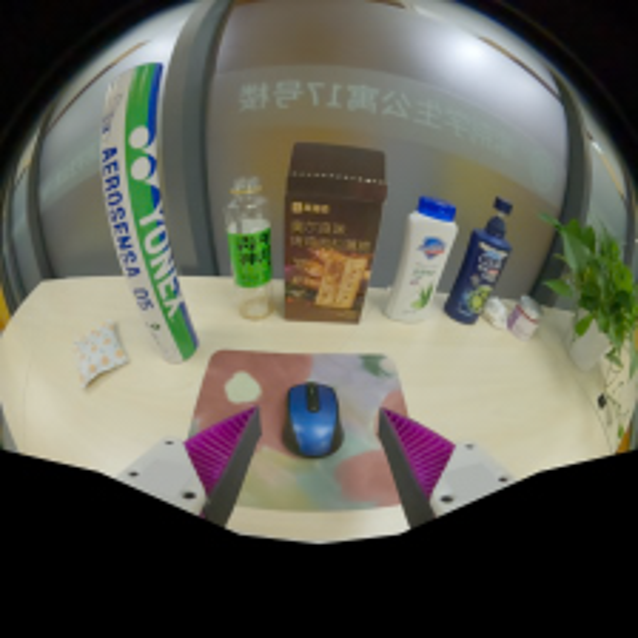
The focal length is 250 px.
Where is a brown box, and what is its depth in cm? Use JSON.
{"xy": [334, 195], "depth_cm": 26.0}
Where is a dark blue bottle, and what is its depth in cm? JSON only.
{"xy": [488, 252], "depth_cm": 31.4}
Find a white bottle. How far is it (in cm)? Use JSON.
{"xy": [431, 232], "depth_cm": 29.8}
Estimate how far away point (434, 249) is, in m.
0.31
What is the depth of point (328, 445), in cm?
21.7
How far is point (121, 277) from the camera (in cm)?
46.4
